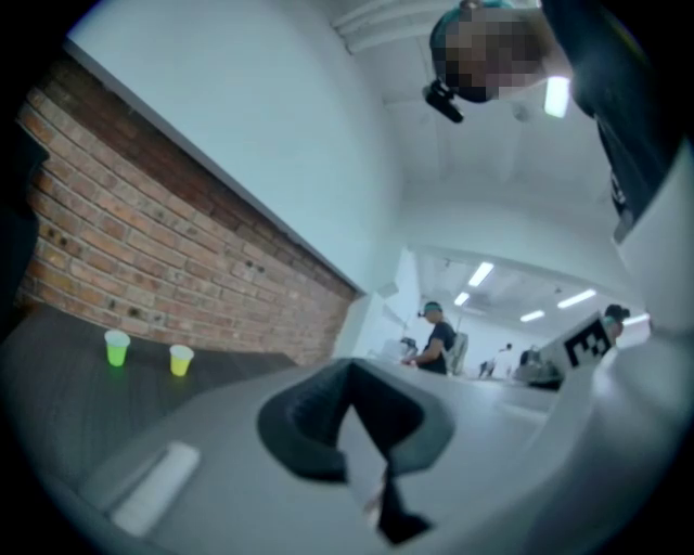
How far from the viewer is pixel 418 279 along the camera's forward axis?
14.455ft

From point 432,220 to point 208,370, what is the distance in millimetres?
2128

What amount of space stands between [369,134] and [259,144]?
0.988 m

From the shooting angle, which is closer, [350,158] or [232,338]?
[232,338]

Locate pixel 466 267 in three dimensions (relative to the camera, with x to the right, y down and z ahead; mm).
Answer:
(2777, -267, 3345)

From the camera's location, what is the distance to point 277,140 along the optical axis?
1.700 ft

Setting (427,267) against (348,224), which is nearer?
(348,224)

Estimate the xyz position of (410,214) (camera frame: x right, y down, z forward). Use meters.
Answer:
(0.736, -0.762, 1.792)

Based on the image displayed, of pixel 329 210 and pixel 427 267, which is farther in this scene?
pixel 427 267

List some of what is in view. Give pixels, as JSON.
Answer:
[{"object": "green cup", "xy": [116, 348]}]

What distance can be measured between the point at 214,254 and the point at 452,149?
2478 mm

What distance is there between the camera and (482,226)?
1415 mm

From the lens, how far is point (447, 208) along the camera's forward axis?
163.7 centimetres

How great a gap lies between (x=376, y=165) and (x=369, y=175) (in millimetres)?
195

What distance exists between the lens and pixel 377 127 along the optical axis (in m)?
1.119

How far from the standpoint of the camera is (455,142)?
4.459 ft

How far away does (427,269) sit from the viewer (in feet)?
13.539

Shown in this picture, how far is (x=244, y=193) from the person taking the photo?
1.709 feet
